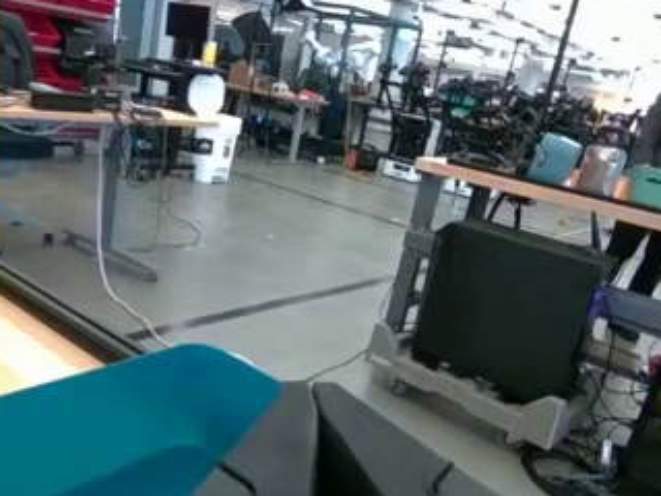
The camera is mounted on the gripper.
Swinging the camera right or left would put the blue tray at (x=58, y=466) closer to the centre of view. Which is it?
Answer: Left.
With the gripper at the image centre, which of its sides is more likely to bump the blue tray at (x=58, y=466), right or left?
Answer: Left.
